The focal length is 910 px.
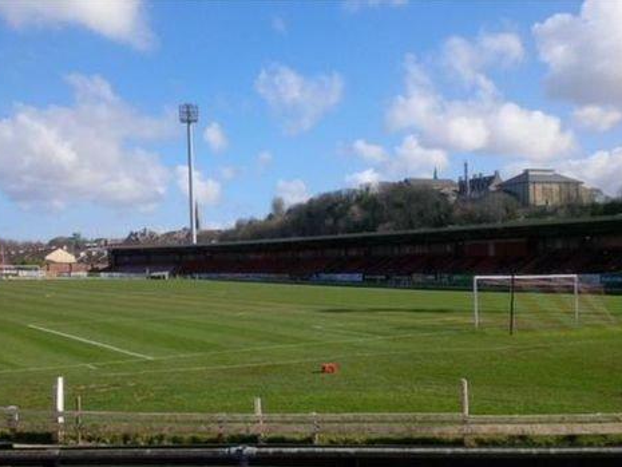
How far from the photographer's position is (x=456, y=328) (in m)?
38.8

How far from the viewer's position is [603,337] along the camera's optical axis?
33.8 meters

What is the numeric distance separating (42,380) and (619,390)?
52.0 feet

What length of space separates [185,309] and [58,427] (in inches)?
1432

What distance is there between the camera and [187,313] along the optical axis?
5031 cm

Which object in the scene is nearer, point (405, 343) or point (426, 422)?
point (426, 422)

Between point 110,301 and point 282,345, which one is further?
point 110,301

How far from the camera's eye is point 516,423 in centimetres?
1511

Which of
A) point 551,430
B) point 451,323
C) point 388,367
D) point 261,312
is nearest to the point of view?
point 551,430

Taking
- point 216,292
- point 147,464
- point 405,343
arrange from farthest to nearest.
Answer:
1. point 216,292
2. point 405,343
3. point 147,464

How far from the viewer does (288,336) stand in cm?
3728

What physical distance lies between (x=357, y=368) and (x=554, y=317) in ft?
52.1

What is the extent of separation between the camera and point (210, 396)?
73.6 feet

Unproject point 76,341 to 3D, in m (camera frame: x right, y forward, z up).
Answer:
(-9.59, 36.74, -4.44)

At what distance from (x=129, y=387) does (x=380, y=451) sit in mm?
18713

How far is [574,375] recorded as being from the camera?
81.0 feet

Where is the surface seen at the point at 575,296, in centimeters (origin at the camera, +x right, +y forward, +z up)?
(1140, 3960, -271)

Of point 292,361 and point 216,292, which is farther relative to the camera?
point 216,292

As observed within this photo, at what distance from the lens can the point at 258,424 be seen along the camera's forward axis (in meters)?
16.0

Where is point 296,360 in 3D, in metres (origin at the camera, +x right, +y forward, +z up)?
(-0.49, 29.93, -4.20)

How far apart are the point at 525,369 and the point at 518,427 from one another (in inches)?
445

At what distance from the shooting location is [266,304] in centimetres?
5790

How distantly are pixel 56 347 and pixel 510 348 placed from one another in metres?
17.1
